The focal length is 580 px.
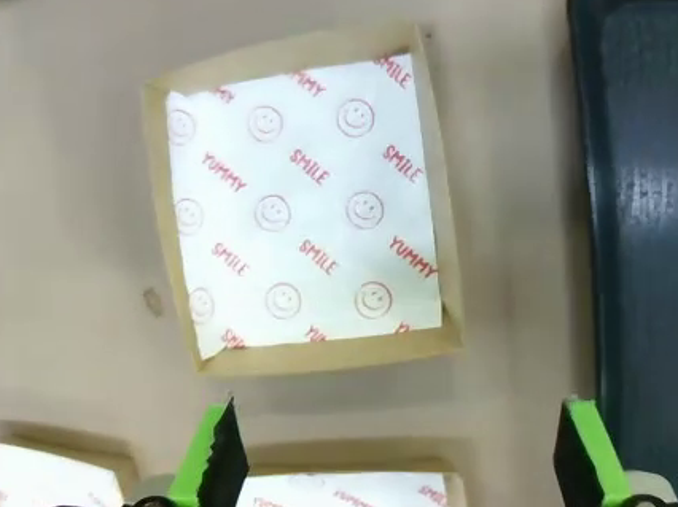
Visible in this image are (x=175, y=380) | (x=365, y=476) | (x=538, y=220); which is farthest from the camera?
(x=175, y=380)

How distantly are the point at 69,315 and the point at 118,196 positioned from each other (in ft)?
0.268

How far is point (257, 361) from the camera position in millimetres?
292

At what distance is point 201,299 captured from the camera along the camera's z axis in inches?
11.71

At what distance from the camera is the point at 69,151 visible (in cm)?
30.3

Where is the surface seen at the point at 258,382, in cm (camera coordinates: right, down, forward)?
(-4.3, 6.8, 30.1)

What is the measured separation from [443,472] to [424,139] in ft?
0.560

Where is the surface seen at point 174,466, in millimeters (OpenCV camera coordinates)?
(-101, 128, 324)

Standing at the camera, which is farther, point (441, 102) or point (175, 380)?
point (175, 380)

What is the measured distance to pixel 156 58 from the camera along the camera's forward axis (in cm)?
28.4

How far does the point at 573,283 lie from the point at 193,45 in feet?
0.737

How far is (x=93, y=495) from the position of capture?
31.6 cm

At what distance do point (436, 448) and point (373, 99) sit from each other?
0.591ft

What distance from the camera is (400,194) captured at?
0.883ft

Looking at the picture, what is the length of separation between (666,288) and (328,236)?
0.166 metres

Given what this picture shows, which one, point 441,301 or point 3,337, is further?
point 3,337

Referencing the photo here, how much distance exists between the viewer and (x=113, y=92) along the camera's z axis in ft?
0.957

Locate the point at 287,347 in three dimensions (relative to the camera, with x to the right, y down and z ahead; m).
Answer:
(-0.027, 0.048, 0.292)

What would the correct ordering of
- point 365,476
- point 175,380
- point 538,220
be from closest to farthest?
point 538,220, point 365,476, point 175,380

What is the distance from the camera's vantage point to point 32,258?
0.320 metres

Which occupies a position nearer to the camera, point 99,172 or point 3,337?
point 99,172

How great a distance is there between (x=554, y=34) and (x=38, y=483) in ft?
1.307

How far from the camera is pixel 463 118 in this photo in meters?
0.258
